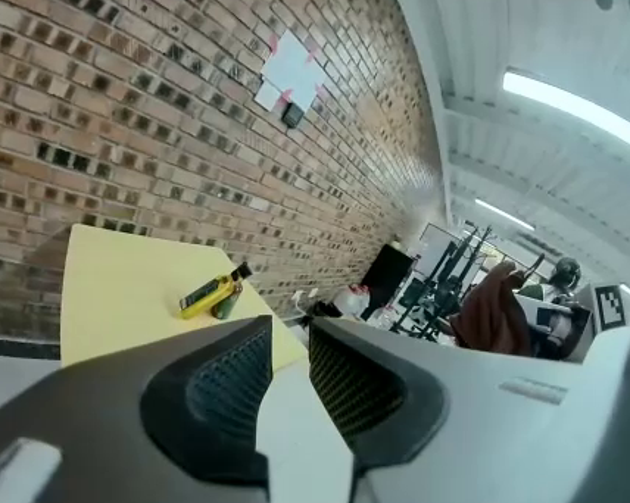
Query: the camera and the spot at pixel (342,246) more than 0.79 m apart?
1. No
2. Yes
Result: 2
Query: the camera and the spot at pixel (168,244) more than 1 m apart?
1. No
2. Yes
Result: 1
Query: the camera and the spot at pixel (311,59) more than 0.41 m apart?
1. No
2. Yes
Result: 2
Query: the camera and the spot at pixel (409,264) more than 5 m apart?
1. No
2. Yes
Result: 1
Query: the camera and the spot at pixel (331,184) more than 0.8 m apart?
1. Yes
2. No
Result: 1
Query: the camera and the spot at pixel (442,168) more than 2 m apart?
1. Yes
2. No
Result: 1
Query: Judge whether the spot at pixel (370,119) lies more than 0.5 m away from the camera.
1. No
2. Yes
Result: 2
